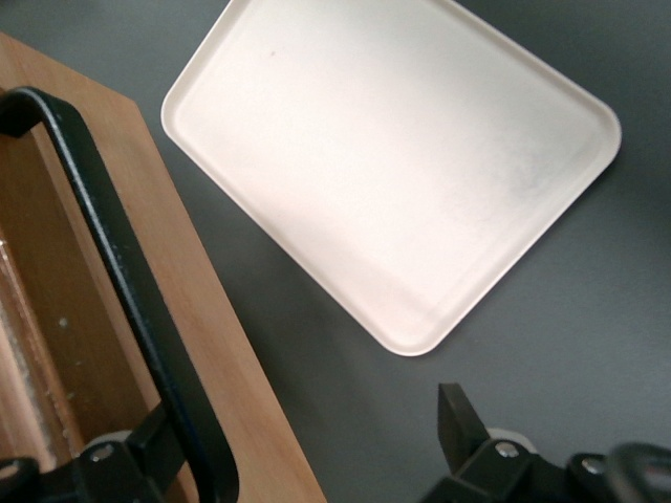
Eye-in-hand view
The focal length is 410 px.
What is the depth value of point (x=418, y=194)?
Looks like 37.4 cm.
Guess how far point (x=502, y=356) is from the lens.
35.4 cm or so.
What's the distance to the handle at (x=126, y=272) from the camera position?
Close to 11.8 cm.
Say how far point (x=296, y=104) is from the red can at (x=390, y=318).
I don't see the red can anywhere in the frame.
